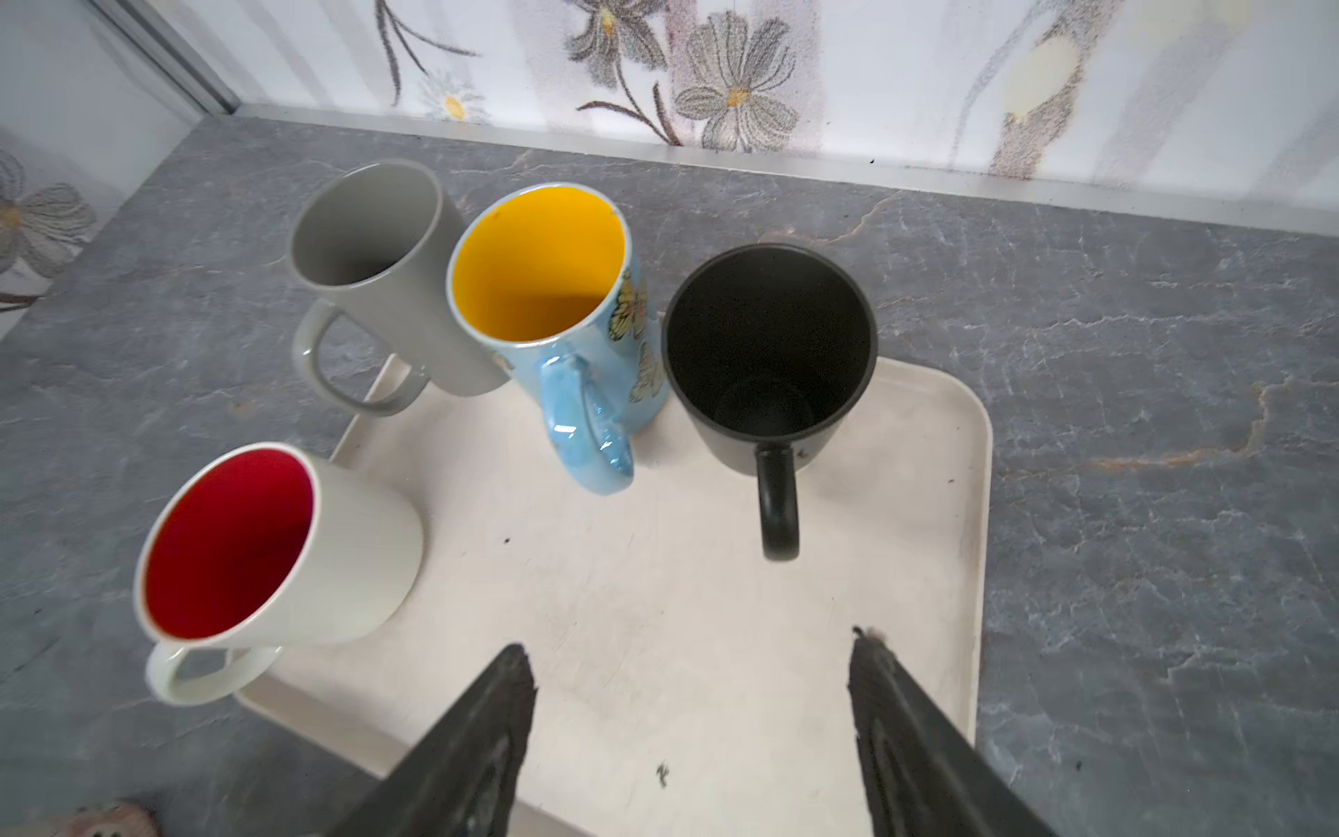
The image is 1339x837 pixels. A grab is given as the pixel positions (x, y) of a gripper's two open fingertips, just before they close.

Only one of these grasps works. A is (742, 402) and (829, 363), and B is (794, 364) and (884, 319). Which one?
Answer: B

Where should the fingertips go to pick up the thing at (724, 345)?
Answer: [[706, 478], [885, 379]]

